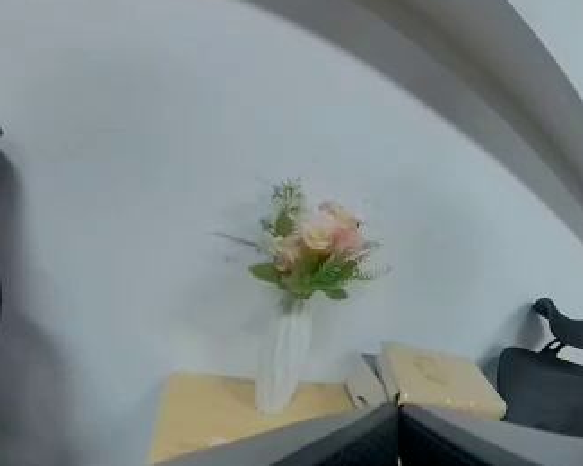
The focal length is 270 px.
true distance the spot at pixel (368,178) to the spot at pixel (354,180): 2.7cm.
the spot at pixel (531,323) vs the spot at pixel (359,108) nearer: The spot at pixel (359,108).
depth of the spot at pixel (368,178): 46.8cm.
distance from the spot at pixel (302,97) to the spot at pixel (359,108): 9.7cm.
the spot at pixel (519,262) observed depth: 56.0cm.
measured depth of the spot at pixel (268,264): 36.1cm.
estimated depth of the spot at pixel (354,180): 46.5cm.
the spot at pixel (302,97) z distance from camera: 43.2cm.
